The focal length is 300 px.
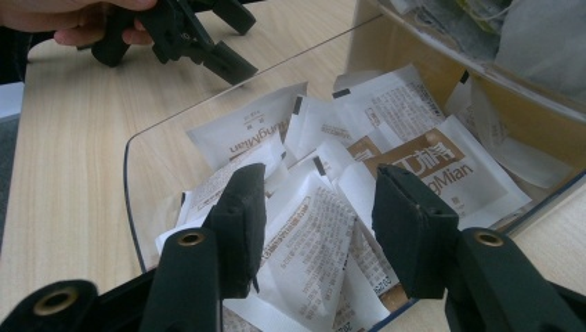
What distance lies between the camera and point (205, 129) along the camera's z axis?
15.2cm

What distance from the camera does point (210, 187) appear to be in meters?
0.154

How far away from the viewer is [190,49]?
222 millimetres

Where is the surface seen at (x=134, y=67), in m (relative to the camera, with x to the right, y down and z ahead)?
(-0.146, -0.091, 0.276)

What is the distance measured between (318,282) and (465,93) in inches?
4.43

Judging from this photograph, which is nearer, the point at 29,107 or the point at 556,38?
the point at 556,38

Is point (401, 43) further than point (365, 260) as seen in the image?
Yes

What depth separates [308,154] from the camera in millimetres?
143

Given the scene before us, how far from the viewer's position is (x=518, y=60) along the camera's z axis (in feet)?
0.292

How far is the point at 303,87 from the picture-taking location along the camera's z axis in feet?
0.522

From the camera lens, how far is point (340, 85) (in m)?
0.168

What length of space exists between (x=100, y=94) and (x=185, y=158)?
14.2 cm

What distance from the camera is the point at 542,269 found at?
0.164 meters

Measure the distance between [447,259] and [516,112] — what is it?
3.74 inches

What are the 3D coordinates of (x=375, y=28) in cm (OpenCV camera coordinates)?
(4.5, -7.5, 16.4)

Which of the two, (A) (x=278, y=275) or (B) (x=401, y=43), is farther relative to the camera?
(B) (x=401, y=43)

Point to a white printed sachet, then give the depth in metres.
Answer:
(311, 235), 0.113 metres

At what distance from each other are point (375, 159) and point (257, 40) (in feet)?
0.767
